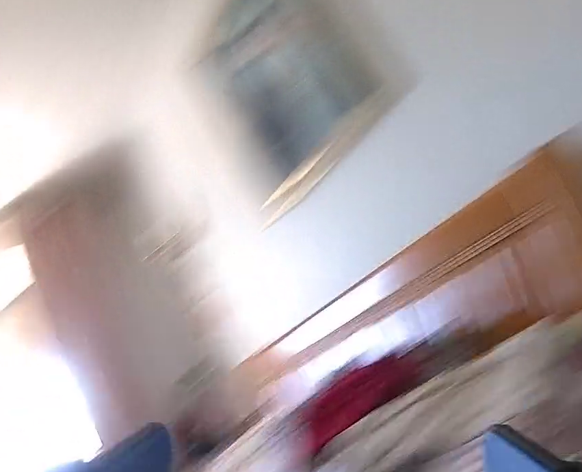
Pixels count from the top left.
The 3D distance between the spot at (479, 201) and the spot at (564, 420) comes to 2.2 ft.
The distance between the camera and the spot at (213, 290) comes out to 8.2 ft.
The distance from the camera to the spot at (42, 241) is 9.4 ft.
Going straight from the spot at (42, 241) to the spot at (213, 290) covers 4.0 ft.
